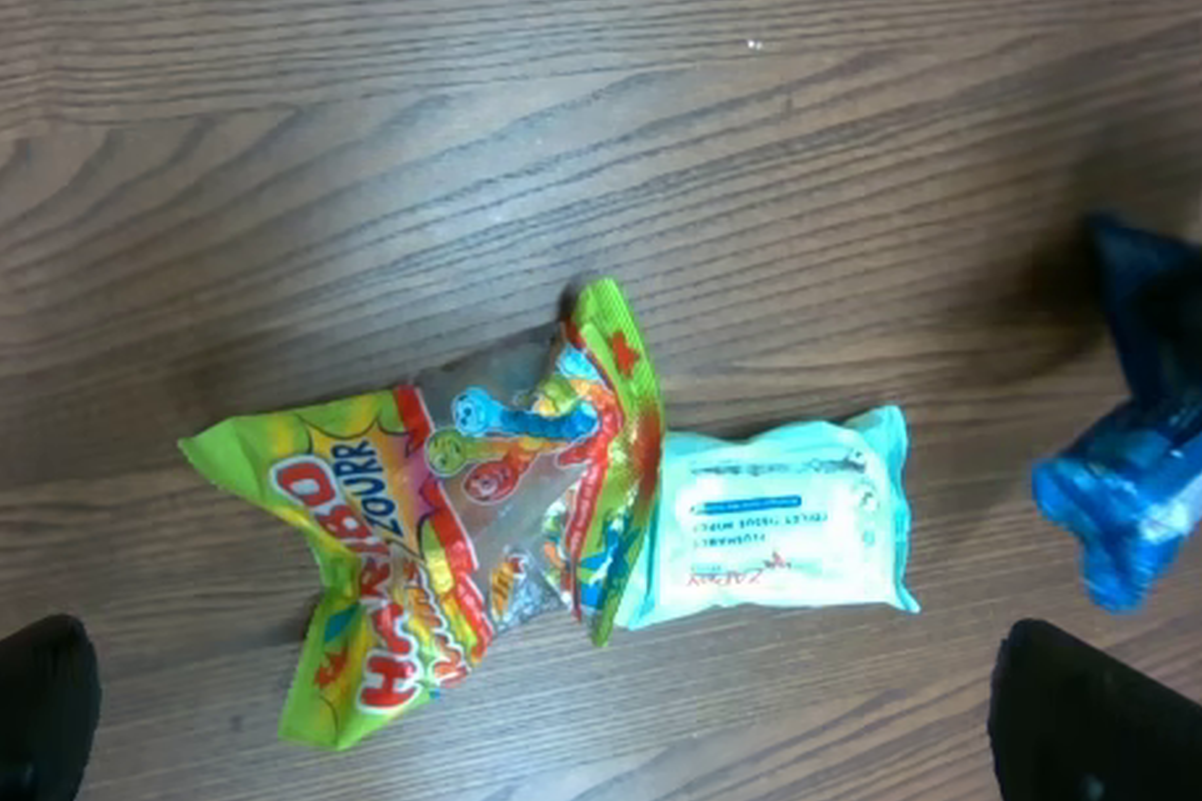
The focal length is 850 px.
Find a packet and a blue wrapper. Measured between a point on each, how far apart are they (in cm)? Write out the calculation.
Packet: at (781, 509), depth ≈ 33.4 cm
Blue wrapper: at (1132, 485), depth ≈ 29.8 cm
Offset across the image ≈ 11.5 cm
Depth offset = 33.4 - 29.8 = 3.6 cm
Total distance = sqrt(offset across the image^2 + depth offset^2) = sqrt(11.5^2 + 3.6^2) = 12.1 cm
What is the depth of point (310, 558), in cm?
33.0
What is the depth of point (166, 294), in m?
0.308
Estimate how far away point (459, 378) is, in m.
0.329
